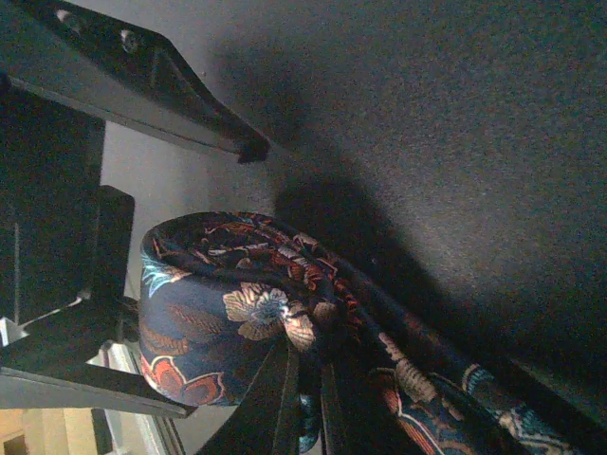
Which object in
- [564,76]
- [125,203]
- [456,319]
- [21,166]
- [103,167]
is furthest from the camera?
[103,167]

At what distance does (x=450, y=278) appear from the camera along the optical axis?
7.3 centimetres

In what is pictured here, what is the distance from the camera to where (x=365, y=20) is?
79 mm

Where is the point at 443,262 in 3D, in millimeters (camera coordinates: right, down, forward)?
(29, 7, 74)

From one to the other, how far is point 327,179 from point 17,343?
12.3 centimetres

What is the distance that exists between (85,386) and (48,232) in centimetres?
5.6

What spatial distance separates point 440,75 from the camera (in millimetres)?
68

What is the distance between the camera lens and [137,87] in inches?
3.71

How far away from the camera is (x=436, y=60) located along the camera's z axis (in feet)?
0.223

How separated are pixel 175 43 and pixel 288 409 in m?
0.160

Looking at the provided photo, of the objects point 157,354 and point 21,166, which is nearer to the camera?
point 157,354

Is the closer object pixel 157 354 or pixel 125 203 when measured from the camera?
pixel 157 354

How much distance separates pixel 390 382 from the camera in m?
0.075

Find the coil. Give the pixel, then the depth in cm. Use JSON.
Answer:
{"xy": [219, 303], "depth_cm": 8.3}

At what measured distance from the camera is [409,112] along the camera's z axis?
7.5 centimetres

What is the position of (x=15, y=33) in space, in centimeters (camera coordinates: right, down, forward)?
(-6.7, -4.6, 8.6)

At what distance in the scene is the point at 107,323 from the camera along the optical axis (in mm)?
162

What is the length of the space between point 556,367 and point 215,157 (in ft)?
0.422
